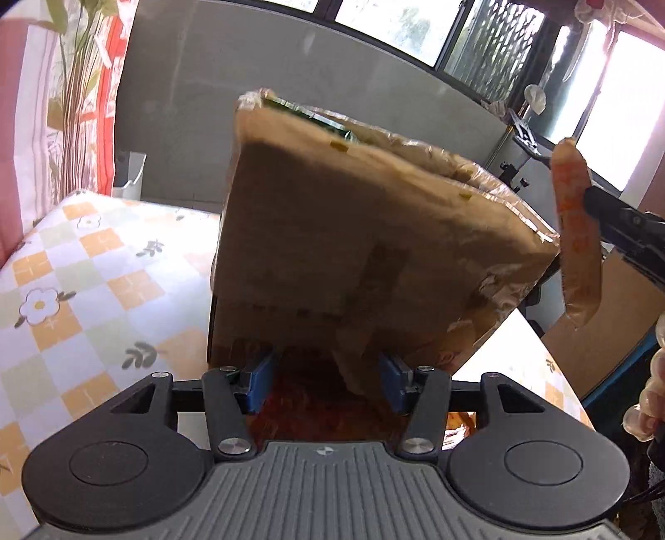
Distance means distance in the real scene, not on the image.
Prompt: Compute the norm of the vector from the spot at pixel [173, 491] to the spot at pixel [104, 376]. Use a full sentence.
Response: The actual distance between the spot at pixel [173, 491] and the spot at pixel [104, 376] is close to 239 millimeters.

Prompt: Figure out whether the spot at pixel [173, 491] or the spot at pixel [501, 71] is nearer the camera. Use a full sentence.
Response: The spot at pixel [501, 71] and the spot at pixel [173, 491] differ in depth, and the closer of them is the spot at pixel [173, 491].

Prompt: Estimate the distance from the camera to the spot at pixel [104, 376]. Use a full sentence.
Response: The camera's distance to the spot at pixel [104, 376] comes out to 212 millimeters.

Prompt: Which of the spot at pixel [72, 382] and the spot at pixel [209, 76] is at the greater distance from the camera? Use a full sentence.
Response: Comparing how far the spot at pixel [72, 382] and the spot at pixel [209, 76] are from the camera, the farther is the spot at pixel [209, 76].

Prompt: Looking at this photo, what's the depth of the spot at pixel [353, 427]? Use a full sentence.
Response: The camera is separated from the spot at pixel [353, 427] by 250 millimeters.

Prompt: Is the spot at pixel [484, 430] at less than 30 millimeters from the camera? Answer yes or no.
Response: no

